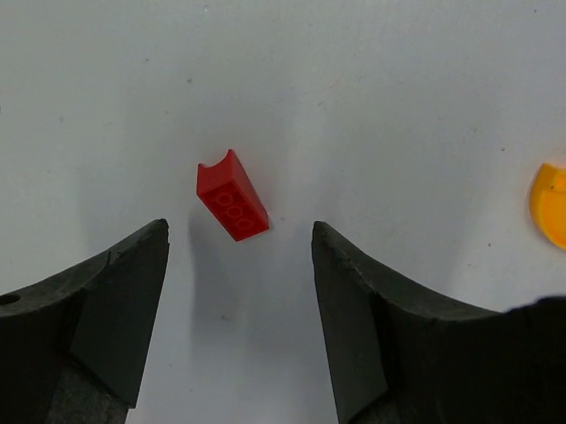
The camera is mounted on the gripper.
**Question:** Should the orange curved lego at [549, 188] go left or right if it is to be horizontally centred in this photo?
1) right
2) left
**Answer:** 2

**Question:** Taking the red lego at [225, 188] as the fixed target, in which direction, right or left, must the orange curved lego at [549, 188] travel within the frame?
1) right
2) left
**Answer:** 2

